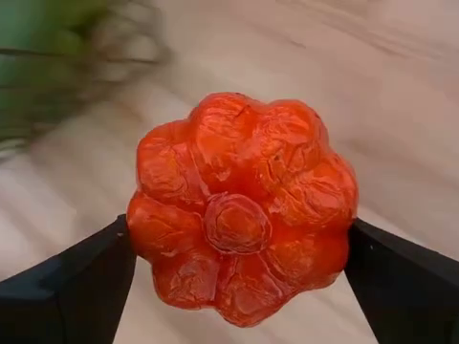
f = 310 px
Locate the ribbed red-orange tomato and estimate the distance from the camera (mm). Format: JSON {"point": [240, 207], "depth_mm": 86}
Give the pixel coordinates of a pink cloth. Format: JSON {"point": null}
